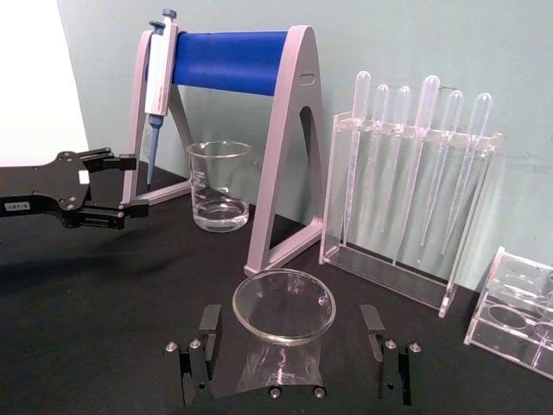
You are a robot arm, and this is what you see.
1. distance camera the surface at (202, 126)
Approximately 63.0 centimetres.
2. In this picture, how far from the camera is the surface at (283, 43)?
That's 35.4 centimetres.
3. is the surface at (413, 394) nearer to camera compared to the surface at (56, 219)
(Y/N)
Y
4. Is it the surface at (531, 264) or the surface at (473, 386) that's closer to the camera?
That would be the surface at (473, 386).
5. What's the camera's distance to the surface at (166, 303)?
The surface at (166, 303) sits about 35.7 centimetres away.
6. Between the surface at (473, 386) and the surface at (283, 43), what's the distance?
Around 36.2 centimetres.
